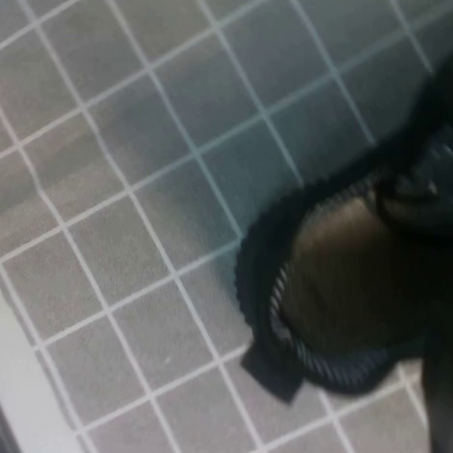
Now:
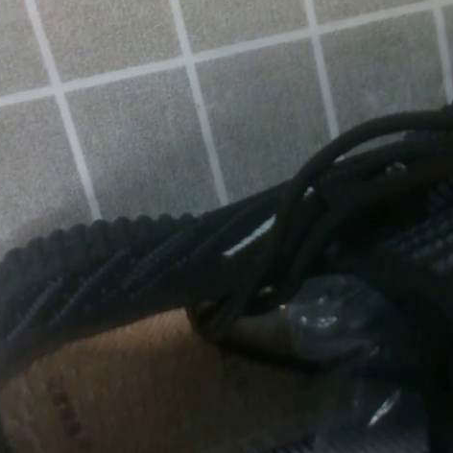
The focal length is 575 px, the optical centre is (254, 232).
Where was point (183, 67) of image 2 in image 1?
[333, 79]
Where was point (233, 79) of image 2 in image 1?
[365, 76]
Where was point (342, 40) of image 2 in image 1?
[429, 31]
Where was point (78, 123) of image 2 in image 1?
[279, 130]
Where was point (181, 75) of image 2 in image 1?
[333, 84]
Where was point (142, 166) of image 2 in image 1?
[322, 145]
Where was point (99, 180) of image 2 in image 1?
[298, 161]
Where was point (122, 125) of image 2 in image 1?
[305, 124]
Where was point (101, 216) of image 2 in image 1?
[304, 183]
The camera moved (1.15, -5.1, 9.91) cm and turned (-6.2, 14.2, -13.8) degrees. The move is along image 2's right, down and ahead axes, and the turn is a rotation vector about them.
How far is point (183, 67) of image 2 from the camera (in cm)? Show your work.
Same point in image 1: (333, 79)
Lens distortion: small
Without the rotation = (333, 79) rotated by (6.2, -14.2, 13.8) degrees = (234, 19)
Disparity in x = 234 − 183 = 51 px
Pixels from centre = 234 − 254 = -20 px
Depth = (focal length × move right − pixels from centre × move ahead) / disparity = (575 × 1.15 − (-20) × 9.91) / 51 = (661.25 − (-198.2)) / 51 = 859.45 / 51 = 16.9 cm
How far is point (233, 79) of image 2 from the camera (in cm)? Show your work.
Same point in image 1: (365, 76)
Lens distortion: small
Without the rotation = (365, 76) rotated by (6.2, -14.2, 13.8) degrees = (265, 27)
Disparity in y = 27 − 79 = -52 px
Pixels from centre = 27 − 232 = -205 px
Depth = (focal length × move down − pixels from centre × move ahead) / disparity = (575 × (-5.1) − (-205) × 9.91) / (-52) = (-2932.5 − (-2031.55)) / (-52) = -900.95 / (-52) = 17.3 cm
